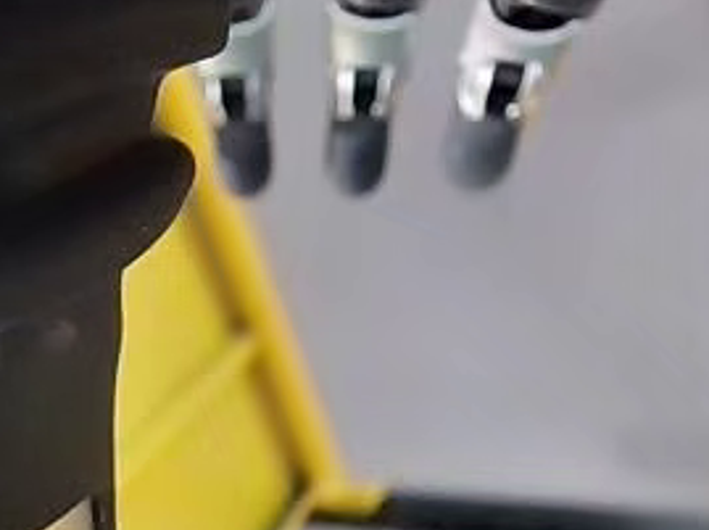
Question: depth of the surface at (x=491, y=159)
1: 191 millimeters
2: 135 millimeters
Answer: 1

Question: distance from camera to the surface at (x=61, y=407)?
1: 74 millimeters
2: 41 millimeters
Answer: 1

Question: What's the distance to the surface at (x=114, y=104) from the camera position?
1: 105 millimeters
2: 67 millimeters
Answer: 2

Question: Give me the range from the camera to the surface at (x=14, y=475).
1: 42 millimeters
2: 73 millimeters
Answer: 2

Question: Checking: how far is the surface at (x=6, y=402) from my camera right now?
1: 39 millimeters
2: 227 millimeters
3: 70 millimeters
4: 126 millimeters
Answer: 3

Question: Camera-to-surface at (x=114, y=296) range?
1: 83 millimeters
2: 42 millimeters
Answer: 1

Question: Does the gap between the lens and the surface at (x=101, y=90) exceed 100 millimeters?
1: No
2: Yes
Answer: 1

